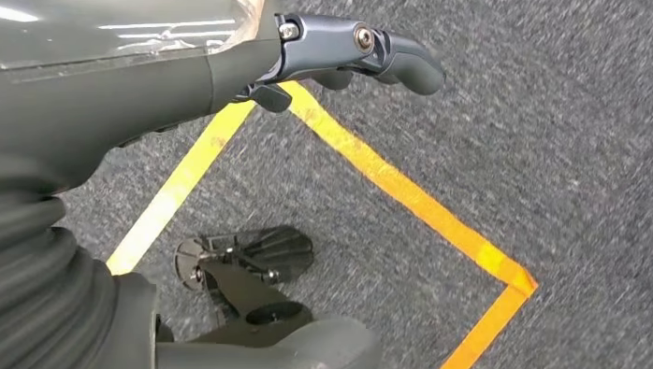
Query: Camera-to-grey carpet near <554, 95> range? Use cm.
Result: around 41.7 cm
Query: What's the distance from my viewpoint to the surface at <449, 266>? Use cm.
Result: around 44.5 cm
Query: Find the distance between the surface at <625, 214> and the camera. Use cm.
Result: around 43.7 cm
Query: Tell me the distance from the camera to the yellow tape square near <396, 190>. Use cm.
Result: around 43.0 cm
Query: How far does the surface at <617, 61> lie from the point of view of this shot? Use cm.
Result: around 41.1 cm
Query: How far away from the viewer does the surface at <352, 235> sit? Use cm.
Result: around 43.8 cm
Query: depth from camera for the surface at <341, 218>
Use cm.
Result: around 43.6 cm
